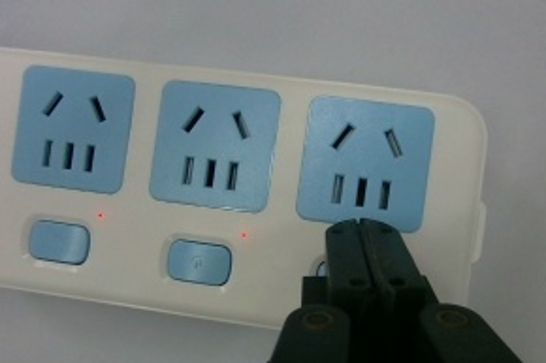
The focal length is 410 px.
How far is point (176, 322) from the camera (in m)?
0.145
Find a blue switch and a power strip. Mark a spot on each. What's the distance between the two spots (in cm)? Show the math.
Blue switch: pixel (57, 239), depth ≈ 11.7 cm
Power strip: pixel (142, 183), depth ≈ 11.6 cm
Difference in the image plane ≈ 3.0 cm
Depth difference = 11.7 - 11.6 = 0.1 cm
Straight-line distance = √(difference in the image plane² + depth difference²) = √(3.0² + 0.1²) = 3.0 cm
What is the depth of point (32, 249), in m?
0.118
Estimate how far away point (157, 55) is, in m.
0.148
